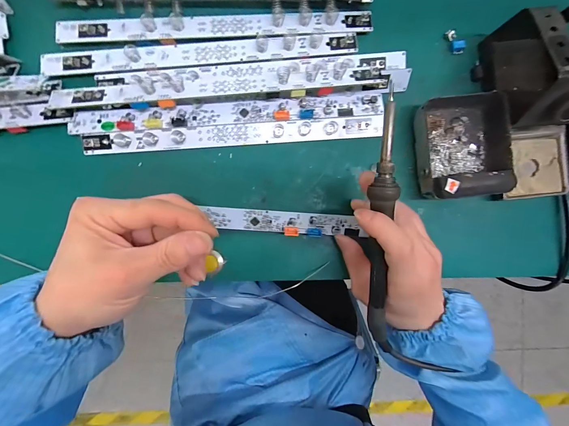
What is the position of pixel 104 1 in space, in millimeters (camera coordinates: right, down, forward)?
(-165, -194, 253)

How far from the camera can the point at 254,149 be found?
0.881 ft

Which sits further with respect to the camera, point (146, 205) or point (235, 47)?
point (235, 47)

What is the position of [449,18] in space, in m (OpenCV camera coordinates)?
(0.166, -0.196, 0.278)

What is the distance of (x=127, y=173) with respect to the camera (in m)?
0.27

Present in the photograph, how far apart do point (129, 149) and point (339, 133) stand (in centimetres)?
20.1

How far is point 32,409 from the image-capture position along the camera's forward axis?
0.16 meters

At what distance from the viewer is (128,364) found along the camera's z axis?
1046 mm

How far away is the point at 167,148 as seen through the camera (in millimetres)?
262

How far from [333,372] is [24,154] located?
44.4cm

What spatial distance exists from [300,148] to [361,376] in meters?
0.35

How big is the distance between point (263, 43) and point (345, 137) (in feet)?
0.38

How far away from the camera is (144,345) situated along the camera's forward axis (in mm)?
1073

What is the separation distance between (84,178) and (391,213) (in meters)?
0.28

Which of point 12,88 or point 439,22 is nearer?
point 12,88

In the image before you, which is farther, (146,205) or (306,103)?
(306,103)

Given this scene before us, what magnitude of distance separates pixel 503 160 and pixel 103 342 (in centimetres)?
37.1

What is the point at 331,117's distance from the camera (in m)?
0.26

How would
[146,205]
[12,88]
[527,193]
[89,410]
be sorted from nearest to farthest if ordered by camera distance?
[146,205] < [12,88] < [527,193] < [89,410]

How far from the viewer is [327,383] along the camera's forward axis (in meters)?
0.38

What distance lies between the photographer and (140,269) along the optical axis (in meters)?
0.16

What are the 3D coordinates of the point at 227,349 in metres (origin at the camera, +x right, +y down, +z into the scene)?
(-0.078, 0.187, 0.378)

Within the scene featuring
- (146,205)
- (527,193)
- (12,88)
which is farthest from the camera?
(527,193)
